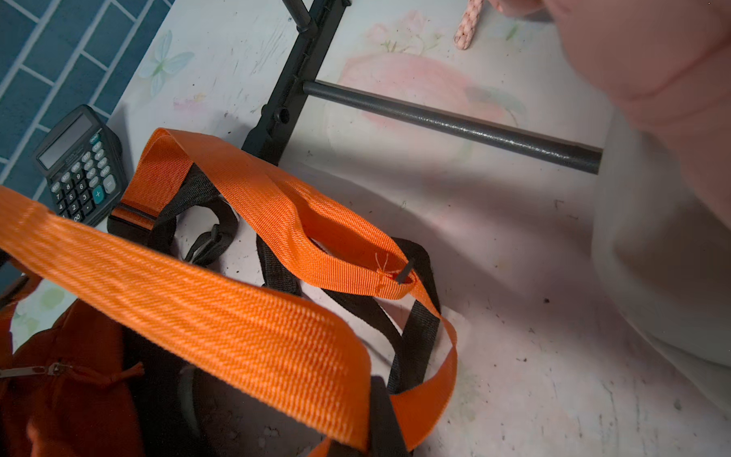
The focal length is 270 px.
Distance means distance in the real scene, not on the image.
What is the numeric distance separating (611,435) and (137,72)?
664 mm

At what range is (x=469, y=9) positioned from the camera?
24.0 centimetres

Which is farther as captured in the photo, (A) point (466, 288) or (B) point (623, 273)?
(A) point (466, 288)

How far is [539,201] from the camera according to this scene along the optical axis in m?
0.197

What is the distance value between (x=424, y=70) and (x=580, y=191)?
160 millimetres

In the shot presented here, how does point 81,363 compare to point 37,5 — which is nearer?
point 81,363

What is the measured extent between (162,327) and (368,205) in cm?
17.4

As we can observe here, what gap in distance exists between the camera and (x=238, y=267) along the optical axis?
0.878 feet

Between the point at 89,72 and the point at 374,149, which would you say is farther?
the point at 89,72

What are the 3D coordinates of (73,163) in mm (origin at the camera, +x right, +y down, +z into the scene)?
(-406, -84, 371)

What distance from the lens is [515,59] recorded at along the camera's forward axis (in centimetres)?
23.0

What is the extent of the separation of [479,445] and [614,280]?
4.82 inches

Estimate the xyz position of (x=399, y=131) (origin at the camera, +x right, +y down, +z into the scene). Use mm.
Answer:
(31, -82, 249)

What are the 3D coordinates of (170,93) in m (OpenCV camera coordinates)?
(-0.279, -0.179, 0.386)

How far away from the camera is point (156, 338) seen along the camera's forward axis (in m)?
0.089

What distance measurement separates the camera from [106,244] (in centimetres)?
10.7

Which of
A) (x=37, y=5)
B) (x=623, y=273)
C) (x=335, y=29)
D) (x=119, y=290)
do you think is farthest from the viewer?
(x=37, y=5)

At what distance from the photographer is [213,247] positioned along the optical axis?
0.260 metres

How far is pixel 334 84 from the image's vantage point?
0.290 m

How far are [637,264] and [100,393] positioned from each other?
0.374m

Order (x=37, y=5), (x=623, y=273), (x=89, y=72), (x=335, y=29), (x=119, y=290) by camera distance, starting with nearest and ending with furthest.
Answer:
1. (x=119, y=290)
2. (x=623, y=273)
3. (x=335, y=29)
4. (x=37, y=5)
5. (x=89, y=72)

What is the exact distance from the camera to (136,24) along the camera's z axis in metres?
0.454

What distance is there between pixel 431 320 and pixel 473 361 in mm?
36
